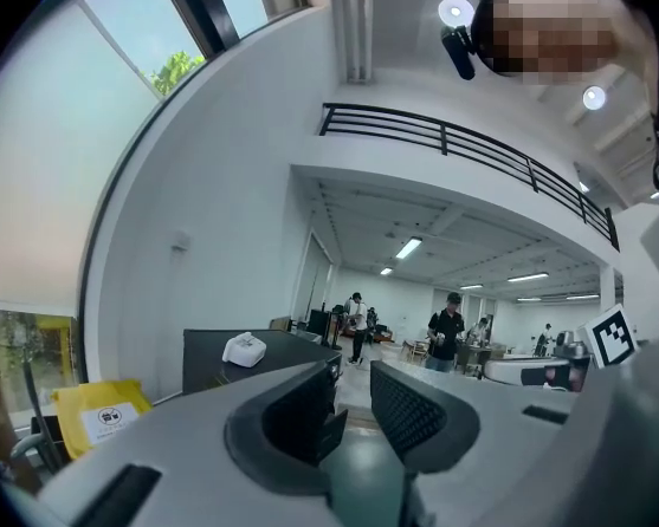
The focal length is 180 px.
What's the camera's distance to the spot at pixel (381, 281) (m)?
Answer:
~4.92 meters
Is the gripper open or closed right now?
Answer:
The gripper is open, with a gap between its two dark jaws.
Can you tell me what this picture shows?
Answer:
A wide-angle view past a gripper's dark jaws into a bright, white, high-ceilinged workspace with a railed upper level, several people standing in the background, a yellow bin at the left and a black-and-white marker cube at the right.
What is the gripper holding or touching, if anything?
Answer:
Nothing that can be seen.
